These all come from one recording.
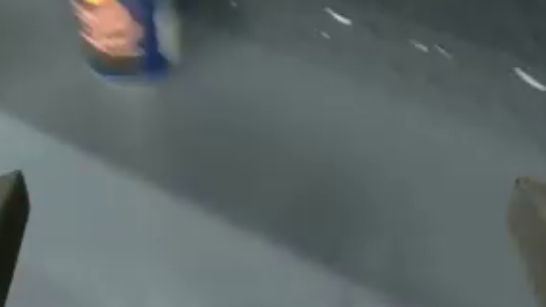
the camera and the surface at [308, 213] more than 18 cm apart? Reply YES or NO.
YES
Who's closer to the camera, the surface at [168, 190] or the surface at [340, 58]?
surface at [168, 190]
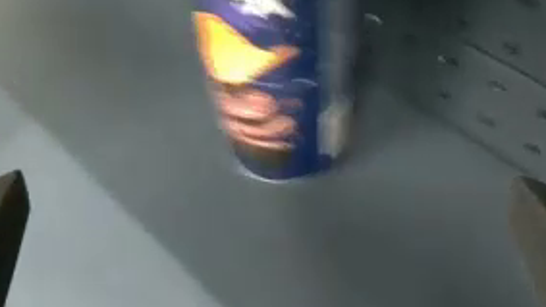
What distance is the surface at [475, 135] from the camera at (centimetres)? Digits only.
33.7
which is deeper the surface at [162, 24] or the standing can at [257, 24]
surface at [162, 24]
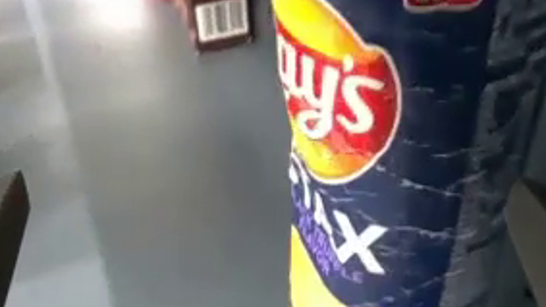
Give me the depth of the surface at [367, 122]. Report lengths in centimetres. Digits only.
13.7
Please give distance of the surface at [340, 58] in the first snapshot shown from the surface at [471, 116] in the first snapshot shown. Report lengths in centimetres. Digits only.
9.3
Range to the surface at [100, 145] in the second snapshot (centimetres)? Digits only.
35.6
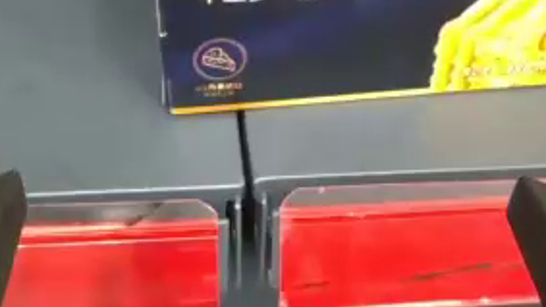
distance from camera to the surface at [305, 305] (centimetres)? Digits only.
21.1
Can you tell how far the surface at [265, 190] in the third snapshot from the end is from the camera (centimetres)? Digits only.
33.2
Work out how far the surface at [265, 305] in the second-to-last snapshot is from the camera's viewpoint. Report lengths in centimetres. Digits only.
29.7
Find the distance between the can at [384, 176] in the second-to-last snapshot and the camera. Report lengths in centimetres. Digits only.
14.4
